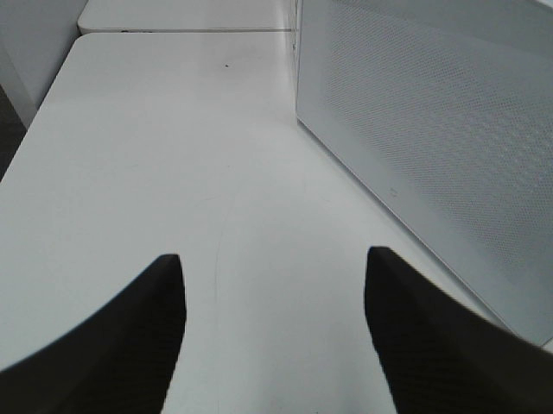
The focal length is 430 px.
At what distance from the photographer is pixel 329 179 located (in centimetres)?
47.2

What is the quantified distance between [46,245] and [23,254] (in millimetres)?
20

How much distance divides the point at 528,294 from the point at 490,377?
1.008 ft

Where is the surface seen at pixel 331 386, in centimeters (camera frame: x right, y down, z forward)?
(4.3, 15.1, 32.5)

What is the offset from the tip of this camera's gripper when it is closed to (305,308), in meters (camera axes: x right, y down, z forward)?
(0.026, 0.072, 0.248)

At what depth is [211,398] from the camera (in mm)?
319

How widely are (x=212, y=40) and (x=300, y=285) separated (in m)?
0.454

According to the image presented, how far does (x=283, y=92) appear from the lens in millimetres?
584

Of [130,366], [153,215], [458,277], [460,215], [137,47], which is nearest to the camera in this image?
[130,366]

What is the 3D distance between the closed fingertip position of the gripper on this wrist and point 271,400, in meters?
0.234

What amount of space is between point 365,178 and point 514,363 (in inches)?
15.49

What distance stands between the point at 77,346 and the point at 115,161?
1.461 ft

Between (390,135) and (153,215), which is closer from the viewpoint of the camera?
(390,135)

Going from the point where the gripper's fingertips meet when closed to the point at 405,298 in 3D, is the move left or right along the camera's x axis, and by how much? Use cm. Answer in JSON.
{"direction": "right", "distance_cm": 2.8}

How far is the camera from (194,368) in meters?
0.334

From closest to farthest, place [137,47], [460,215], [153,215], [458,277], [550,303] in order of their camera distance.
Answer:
[550,303]
[460,215]
[458,277]
[153,215]
[137,47]

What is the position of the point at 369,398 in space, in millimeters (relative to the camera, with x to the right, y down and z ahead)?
(70, 156, 320)

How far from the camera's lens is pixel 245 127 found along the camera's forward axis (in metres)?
0.535

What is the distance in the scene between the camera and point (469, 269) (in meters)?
0.368

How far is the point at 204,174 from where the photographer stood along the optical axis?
478 mm

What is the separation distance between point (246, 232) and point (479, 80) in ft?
0.799

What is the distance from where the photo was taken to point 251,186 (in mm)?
466

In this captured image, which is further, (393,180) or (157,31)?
(157,31)

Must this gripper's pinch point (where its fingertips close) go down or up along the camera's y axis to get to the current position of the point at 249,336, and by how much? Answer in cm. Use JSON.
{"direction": "down", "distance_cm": 9.0}

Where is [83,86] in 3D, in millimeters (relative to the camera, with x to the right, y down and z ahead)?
(-264, -140, 593)

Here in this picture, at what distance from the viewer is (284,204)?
0.448 meters

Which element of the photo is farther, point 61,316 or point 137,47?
point 137,47
